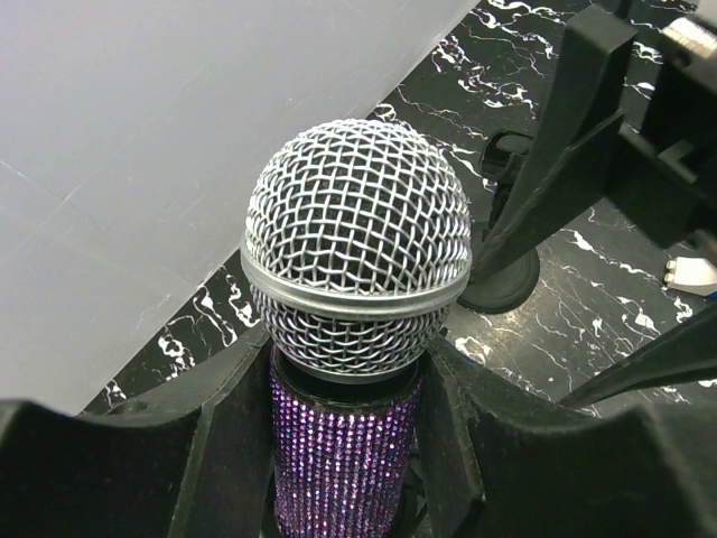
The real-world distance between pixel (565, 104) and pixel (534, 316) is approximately 393 millimeters.
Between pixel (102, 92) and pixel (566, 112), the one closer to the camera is pixel (566, 112).
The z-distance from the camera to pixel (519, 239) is 200 millimeters.
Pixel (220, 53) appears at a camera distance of 432 millimeters.
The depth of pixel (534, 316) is 508 millimeters.
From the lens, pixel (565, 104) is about 158 millimeters away.
